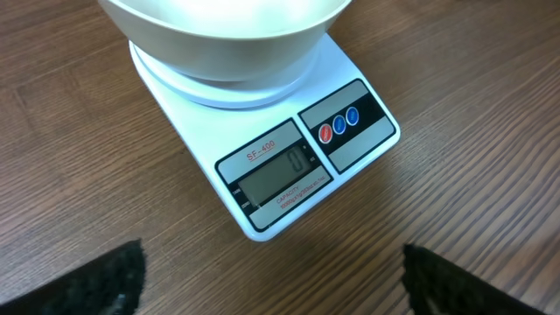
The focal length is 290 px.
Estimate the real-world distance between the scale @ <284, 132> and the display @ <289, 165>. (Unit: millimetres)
Around 25 millimetres.

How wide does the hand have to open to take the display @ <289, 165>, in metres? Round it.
It measures about 0.02 metres.

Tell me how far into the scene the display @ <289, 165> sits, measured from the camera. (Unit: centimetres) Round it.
About 20 centimetres.

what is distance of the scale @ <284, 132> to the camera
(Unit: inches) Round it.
Looks like 8 inches.

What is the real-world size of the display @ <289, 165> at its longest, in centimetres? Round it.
5 centimetres, roughly.

